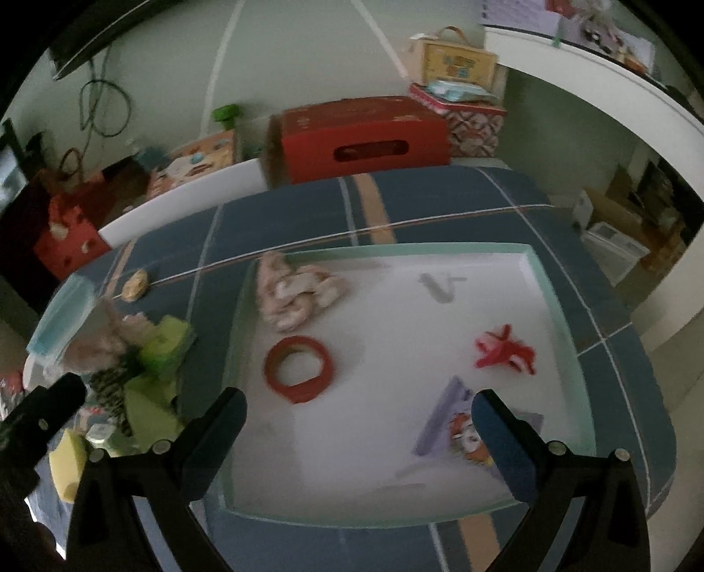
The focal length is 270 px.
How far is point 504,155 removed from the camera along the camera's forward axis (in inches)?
29.24

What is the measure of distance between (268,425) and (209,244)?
0.261 meters

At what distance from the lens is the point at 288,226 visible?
0.329 meters

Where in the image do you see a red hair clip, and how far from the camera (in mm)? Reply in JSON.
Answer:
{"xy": [506, 352], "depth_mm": 194}

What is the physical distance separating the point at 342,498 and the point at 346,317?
156mm

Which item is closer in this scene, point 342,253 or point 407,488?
point 407,488

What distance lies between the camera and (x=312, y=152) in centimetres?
43.9

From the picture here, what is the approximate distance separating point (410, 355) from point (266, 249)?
209mm

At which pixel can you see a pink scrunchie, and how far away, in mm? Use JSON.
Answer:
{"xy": [295, 295], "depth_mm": 222}

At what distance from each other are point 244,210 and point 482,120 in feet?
1.861

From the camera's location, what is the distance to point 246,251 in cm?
31.1

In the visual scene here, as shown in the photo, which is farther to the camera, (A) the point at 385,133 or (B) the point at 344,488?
(A) the point at 385,133

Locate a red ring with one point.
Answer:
[299, 370]

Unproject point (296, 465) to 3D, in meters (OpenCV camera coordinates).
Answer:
(-0.047, 0.121, 0.184)

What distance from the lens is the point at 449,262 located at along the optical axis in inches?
10.50

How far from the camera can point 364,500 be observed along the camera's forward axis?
16.6 cm

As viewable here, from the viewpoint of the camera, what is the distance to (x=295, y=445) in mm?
192

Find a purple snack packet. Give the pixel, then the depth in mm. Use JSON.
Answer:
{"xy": [458, 423], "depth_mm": 164}

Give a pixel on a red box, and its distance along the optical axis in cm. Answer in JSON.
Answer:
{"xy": [365, 137], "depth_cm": 43.9}

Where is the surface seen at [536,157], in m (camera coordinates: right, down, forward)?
(0.691, -0.589, 0.745)

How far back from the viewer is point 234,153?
445mm

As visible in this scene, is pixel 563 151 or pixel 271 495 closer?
pixel 271 495
